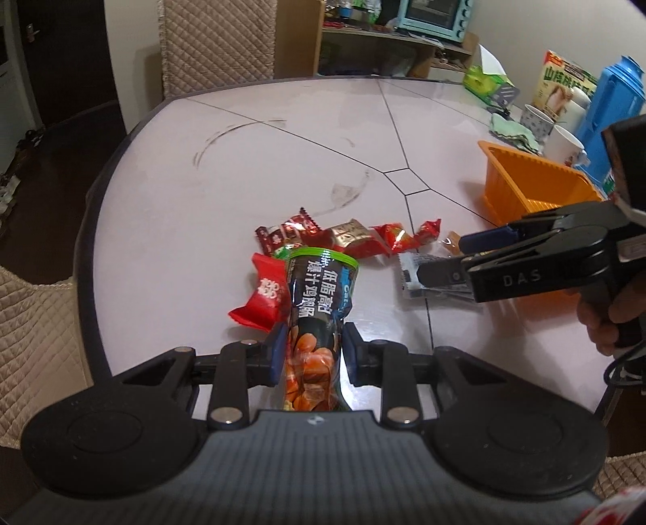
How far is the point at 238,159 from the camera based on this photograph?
1.149 ft

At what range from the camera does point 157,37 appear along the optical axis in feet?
2.864

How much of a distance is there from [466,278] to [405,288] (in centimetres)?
8.5

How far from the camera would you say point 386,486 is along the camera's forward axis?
40 millimetres

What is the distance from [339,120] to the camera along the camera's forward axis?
44.1 centimetres

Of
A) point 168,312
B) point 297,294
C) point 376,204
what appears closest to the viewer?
point 297,294

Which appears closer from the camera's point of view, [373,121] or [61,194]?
[373,121]

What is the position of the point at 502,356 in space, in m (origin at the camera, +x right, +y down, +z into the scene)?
(0.168, 0.091, 0.220)

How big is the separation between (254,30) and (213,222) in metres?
0.998

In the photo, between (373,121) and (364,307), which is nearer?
(364,307)

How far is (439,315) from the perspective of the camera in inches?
9.56

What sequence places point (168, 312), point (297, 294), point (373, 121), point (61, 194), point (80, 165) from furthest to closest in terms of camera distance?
point (80, 165) > point (61, 194) > point (373, 121) > point (168, 312) > point (297, 294)

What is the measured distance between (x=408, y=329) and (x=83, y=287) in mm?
294

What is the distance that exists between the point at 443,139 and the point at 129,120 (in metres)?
1.326

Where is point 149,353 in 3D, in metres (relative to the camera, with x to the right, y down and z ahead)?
(-0.126, 0.075, 0.194)

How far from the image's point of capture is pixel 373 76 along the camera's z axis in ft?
2.058

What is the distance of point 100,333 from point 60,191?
1.847 metres

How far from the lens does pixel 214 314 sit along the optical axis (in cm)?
22.3

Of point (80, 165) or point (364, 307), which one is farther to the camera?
point (80, 165)

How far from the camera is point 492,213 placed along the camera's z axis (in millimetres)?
342

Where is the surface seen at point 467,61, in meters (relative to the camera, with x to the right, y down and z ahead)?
(0.797, -1.012, 1.186)

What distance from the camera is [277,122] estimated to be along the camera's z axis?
16.38 inches

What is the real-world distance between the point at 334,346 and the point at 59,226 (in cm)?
171.5
